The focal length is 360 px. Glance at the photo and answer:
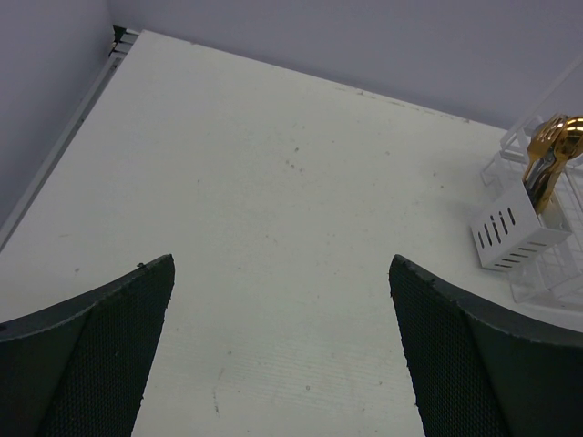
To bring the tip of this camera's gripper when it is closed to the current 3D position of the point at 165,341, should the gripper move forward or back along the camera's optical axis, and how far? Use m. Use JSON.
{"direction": "forward", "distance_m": 0.224}

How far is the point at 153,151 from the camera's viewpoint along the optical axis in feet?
1.640

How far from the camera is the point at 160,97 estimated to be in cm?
55.8

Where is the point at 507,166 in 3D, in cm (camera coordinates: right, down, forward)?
(38.9, -10.2, 65.0)

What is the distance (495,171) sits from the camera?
2.158 ft

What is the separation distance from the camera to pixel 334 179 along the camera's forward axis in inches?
21.71

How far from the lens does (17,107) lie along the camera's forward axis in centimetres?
43.7

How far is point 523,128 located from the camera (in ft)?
1.883

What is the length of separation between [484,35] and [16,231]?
2.465ft

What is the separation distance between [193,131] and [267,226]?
0.634ft

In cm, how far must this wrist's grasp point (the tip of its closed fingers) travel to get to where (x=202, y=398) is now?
26.9

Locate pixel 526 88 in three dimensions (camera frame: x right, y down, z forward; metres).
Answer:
(0.444, -0.257, 0.681)

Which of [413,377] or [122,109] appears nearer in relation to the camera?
[413,377]

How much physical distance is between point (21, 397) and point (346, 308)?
0.398 meters

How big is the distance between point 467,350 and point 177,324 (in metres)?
0.357

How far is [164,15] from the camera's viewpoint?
0.621 m

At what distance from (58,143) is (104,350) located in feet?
1.664

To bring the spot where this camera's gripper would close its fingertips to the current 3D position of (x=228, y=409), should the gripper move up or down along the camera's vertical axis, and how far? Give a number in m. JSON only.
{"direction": "down", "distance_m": 0.164}

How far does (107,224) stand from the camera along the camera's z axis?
42.7cm

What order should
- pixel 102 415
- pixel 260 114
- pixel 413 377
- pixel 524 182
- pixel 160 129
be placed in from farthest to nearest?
1. pixel 260 114
2. pixel 160 129
3. pixel 524 182
4. pixel 413 377
5. pixel 102 415

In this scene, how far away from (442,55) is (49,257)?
0.687m

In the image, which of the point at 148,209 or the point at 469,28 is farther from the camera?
the point at 469,28

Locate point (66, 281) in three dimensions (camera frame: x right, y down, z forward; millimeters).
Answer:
(-251, 65, 381)

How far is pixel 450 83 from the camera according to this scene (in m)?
0.686

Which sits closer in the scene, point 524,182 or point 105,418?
point 105,418

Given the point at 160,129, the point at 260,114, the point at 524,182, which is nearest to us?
the point at 524,182

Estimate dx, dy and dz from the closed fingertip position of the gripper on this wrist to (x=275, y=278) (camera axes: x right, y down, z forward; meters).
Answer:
(-0.019, 0.046, 0.293)
